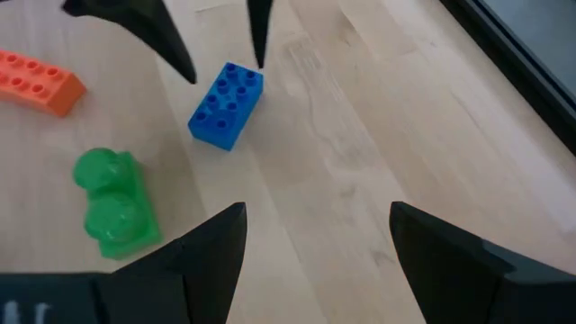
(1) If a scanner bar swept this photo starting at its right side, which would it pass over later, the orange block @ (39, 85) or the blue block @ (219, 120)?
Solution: the orange block
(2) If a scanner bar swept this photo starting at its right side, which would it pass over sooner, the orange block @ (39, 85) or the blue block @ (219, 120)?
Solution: the blue block
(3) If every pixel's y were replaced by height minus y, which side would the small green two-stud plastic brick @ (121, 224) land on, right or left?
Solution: left
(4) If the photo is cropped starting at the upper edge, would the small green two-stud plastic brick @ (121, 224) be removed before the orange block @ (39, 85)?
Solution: no
